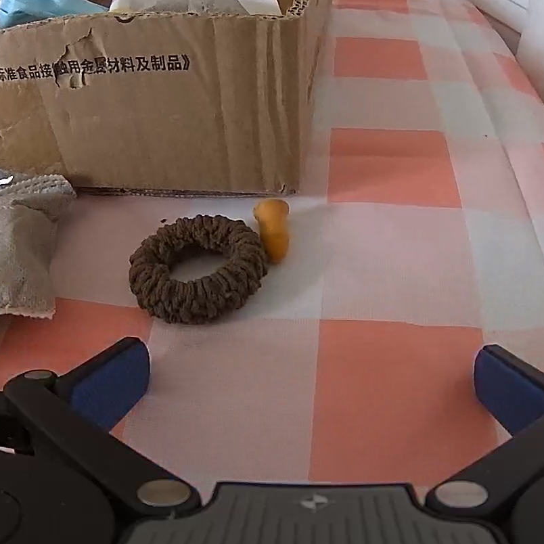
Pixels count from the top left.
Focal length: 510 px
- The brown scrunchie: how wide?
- Roughly 4.7 cm.
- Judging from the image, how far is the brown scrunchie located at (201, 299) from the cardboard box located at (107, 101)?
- Roughly 8.0 cm.
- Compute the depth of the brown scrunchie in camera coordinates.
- Roughly 15.9 cm.
